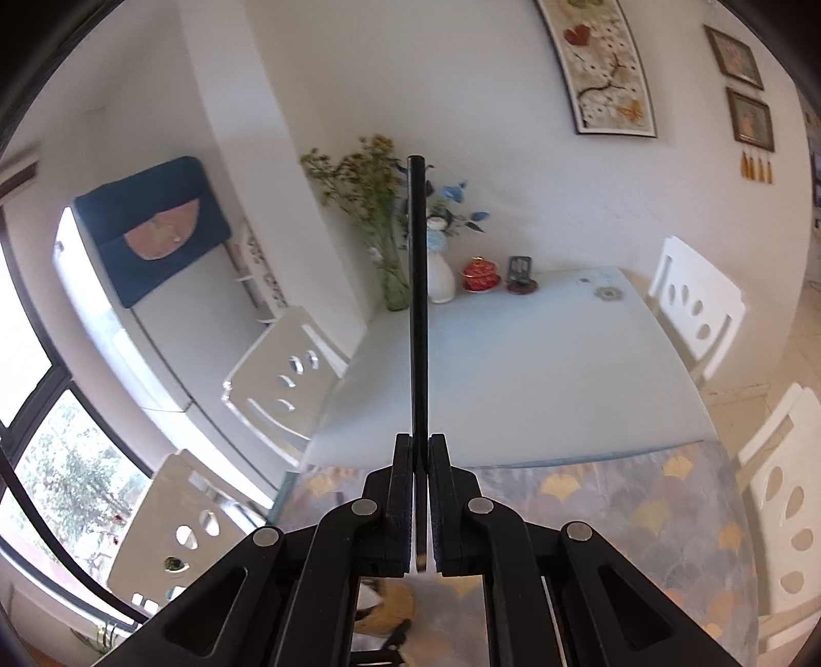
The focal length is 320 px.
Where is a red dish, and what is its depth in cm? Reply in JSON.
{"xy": [481, 275], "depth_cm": 86.3}
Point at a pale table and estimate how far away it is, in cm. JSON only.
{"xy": [539, 359], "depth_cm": 61.8}
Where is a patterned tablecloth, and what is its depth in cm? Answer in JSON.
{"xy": [616, 503], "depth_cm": 33.7}
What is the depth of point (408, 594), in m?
0.30
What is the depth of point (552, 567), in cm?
5.7
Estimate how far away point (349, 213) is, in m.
0.79
